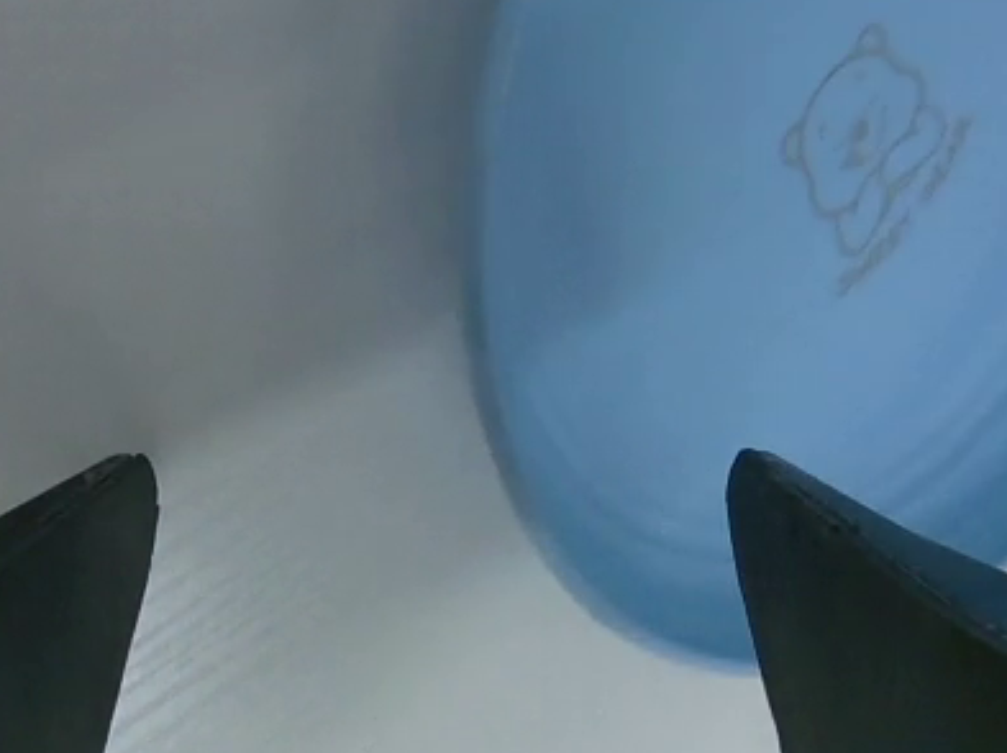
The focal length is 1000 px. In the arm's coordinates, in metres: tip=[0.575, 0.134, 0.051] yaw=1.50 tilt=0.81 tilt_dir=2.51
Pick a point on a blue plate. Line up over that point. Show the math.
Blue plate: pixel (859, 119)
Where the gripper would land: (368, 440)
Gap right in the image ≈ 0.103 m
Gap up in the image ≈ 0.053 m
Image right, in the arm's axes = (cos(yaw), sin(yaw)) = (cos(1.50), sin(1.50)) = (0.071, 0.997)
Image up, in the arm's axes = (-sin(yaw), cos(yaw)) = (-0.997, 0.071)
Move = gap right * image right + gap up * image up = 0.103 * (0.071, 0.997) + 0.053 * (-0.997, 0.071) = (-0.046, 0.106) m
Target = tip + move = (0.575, 0.134) + (-0.046, 0.106) = (0.529, 0.240) m
Length of the move = sqrt((-0.046)^2 + 0.106^2) = 0.116 m
Lined up before moving (within 0.02 m)? 0.116 >= 0.02, so no
